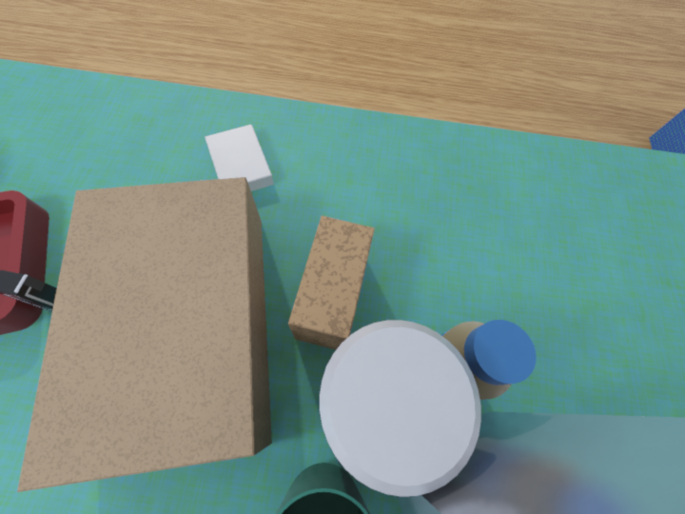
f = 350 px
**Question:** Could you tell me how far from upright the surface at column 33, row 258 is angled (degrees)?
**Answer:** 0 degrees

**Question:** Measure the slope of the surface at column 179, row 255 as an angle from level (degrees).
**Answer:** 0 degrees

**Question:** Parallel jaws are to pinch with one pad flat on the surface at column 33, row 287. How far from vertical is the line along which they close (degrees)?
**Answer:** 90 degrees

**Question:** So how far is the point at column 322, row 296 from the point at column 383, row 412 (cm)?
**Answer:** 9.7 cm

